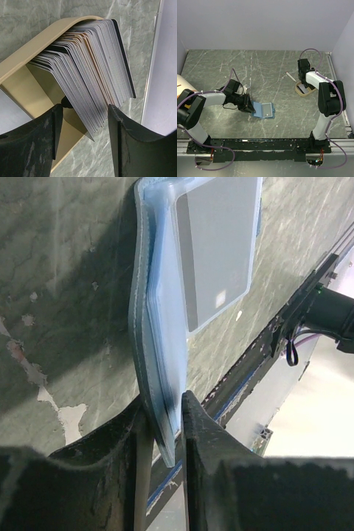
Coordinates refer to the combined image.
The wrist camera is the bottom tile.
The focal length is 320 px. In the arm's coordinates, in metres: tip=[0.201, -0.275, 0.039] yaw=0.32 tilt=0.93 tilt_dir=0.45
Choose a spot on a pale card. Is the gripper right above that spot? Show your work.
Pale card: at (216, 250)
Where the gripper would land: (112, 359)
Offset right in the picture ≈ 0.067 m
Offset up in the picture ≈ 0.039 m
Picture right, in the arm's axes = (cos(yaw), sin(yaw)) = (cos(0.32), sin(0.32)) = (0.949, 0.315)
Picture up, in the arm's axes = (-sin(yaw), cos(yaw)) = (-0.315, 0.949)
Move = offset right · picture right + offset up · picture up = 0.067 · (0.949, 0.315) + 0.039 · (-0.315, 0.949) = (0.051, 0.058) m
Target = tip + move = (0.201, -0.275) + (0.051, 0.058) = (0.252, -0.217) m
Length of the move = √(0.051² + 0.058²) = 0.077 m
Lined up (within 0.02 m)? 0.077 ≥ 0.02, so no
